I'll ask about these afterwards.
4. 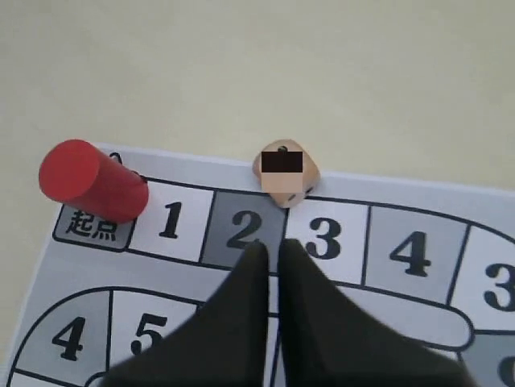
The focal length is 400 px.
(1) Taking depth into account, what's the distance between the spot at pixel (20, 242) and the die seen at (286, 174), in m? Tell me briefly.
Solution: ~0.181 m
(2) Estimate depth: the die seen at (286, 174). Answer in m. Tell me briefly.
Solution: I'd estimate 0.208 m.
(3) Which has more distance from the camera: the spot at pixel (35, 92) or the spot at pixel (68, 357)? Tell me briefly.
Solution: The spot at pixel (35, 92) is further.
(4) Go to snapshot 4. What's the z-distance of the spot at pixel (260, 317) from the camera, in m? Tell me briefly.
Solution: About 0.079 m.
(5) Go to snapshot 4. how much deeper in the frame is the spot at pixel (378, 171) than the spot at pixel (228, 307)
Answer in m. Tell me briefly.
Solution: Looks like 0.150 m.
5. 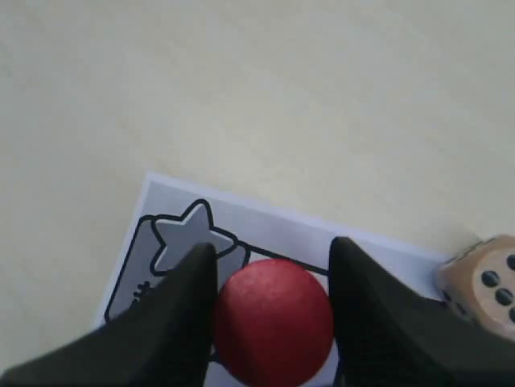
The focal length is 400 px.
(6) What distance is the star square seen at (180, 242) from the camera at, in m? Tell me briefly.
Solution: Approximately 0.180 m.
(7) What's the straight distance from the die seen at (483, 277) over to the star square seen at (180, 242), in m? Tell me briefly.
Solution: Around 0.119 m, point to point.
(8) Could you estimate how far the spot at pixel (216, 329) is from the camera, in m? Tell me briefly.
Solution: Maybe 0.107 m.
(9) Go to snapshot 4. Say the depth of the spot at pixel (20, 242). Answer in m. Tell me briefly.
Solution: Around 0.259 m.
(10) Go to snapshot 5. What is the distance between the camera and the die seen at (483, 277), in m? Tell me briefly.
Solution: Depth: 0.130 m.
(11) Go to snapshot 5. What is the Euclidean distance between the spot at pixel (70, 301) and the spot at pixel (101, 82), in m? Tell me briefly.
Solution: I get 0.109 m.
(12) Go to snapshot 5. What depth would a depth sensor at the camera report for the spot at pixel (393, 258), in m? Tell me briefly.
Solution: I'd estimate 0.164 m.
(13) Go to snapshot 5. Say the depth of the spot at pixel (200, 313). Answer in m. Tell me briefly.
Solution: It's roughly 0.095 m from the lens.
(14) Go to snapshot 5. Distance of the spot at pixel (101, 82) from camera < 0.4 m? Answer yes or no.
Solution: Yes.
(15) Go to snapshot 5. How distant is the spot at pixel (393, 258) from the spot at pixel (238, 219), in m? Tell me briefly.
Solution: My estimate is 0.067 m.
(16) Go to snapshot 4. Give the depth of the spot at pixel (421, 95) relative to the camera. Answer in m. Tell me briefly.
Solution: The camera is 0.241 m from the spot at pixel (421, 95).
